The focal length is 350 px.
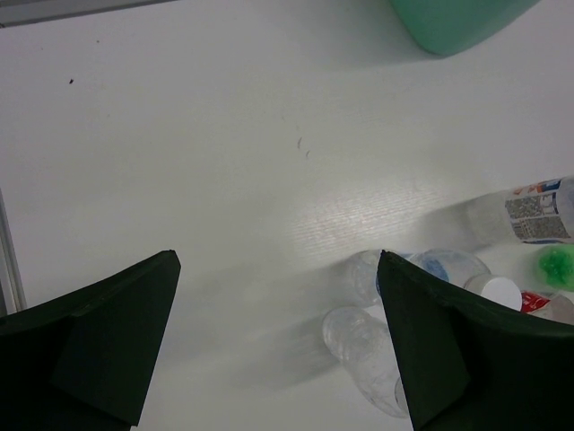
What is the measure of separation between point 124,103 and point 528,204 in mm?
470

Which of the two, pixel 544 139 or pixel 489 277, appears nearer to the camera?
pixel 489 277

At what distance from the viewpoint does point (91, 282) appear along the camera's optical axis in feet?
1.300

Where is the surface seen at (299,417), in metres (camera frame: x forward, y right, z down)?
(0.411, 0.010, 0.238)

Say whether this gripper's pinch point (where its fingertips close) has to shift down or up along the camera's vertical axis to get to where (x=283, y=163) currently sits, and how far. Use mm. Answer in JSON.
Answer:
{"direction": "up", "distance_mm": 83}

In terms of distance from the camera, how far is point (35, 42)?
0.414 meters

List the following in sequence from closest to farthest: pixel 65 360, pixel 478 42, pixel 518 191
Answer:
pixel 65 360 → pixel 518 191 → pixel 478 42

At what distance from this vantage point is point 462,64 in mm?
486

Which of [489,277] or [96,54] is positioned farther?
[96,54]

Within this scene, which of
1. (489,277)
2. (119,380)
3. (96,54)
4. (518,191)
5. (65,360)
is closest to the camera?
(65,360)

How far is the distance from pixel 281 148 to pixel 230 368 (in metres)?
0.270

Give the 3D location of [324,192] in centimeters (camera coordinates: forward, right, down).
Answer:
(44.2, 4.2, -2.9)

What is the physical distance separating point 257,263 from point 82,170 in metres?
0.233

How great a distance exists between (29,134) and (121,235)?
0.521 feet

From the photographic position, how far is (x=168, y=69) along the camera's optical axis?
0.432 m

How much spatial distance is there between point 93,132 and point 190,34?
0.170 m

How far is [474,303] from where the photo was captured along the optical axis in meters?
0.087

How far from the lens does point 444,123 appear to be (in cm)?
47.3

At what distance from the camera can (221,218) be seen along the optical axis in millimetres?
422

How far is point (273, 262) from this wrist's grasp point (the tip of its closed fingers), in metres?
0.279

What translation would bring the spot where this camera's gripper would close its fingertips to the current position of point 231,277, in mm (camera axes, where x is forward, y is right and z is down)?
(268, -63, 54)

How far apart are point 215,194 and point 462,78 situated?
372 mm

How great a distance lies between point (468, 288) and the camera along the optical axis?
0.758 feet

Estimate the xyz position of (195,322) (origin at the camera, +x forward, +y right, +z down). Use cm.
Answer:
(40.7, -11.1, 12.4)

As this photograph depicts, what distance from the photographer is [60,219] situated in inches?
15.69

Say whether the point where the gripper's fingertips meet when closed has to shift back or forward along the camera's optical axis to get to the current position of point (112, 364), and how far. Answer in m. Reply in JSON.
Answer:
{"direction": "back", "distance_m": 0.052}

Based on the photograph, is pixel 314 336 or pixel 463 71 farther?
pixel 463 71
